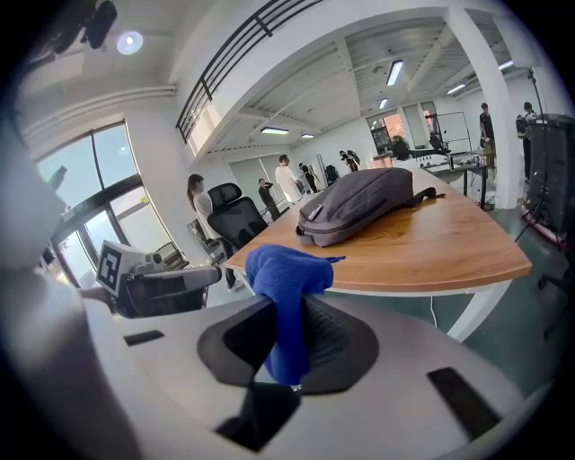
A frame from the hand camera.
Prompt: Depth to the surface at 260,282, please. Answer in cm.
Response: 10.0 centimeters

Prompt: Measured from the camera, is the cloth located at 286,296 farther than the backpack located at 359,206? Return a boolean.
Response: False

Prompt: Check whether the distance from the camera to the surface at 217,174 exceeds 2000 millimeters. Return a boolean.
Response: True

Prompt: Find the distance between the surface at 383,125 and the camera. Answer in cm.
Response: 372.1 centimeters

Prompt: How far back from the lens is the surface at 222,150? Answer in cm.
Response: 373.6 centimeters

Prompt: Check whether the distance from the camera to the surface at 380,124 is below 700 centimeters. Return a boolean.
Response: True

